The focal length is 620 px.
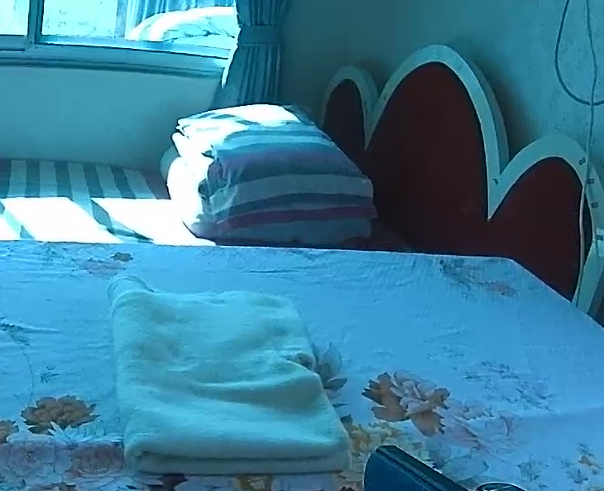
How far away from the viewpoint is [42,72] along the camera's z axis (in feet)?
6.695

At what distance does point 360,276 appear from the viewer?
3.069ft

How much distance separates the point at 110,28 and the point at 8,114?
56.1 cm

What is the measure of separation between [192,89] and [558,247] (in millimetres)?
1498

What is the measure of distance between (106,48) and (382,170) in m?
1.091

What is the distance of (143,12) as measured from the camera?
2315 mm

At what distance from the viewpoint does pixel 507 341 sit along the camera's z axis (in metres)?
0.818

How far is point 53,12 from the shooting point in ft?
7.030

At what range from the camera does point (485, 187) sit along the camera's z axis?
62.94 inches

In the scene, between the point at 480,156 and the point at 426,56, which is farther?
the point at 426,56

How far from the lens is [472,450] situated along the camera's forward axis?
22.16 inches

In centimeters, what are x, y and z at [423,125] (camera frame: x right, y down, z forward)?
(37.9, -36.5, 185.1)

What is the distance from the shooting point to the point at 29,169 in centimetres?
203.6

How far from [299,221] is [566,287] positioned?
76.3 centimetres

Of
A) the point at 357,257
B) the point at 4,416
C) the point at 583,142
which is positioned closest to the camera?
the point at 4,416

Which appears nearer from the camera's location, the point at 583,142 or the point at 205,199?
the point at 583,142

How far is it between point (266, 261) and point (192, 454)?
490 millimetres

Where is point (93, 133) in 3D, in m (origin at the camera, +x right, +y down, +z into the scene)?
(-0.761, -0.428, 2.196)

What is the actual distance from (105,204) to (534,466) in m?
1.565

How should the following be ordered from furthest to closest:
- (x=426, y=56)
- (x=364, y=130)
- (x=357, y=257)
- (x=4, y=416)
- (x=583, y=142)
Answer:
1. (x=364, y=130)
2. (x=426, y=56)
3. (x=583, y=142)
4. (x=357, y=257)
5. (x=4, y=416)

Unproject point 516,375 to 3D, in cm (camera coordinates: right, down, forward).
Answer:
(27.2, 15.2, 72.8)

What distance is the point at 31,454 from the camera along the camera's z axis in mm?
423
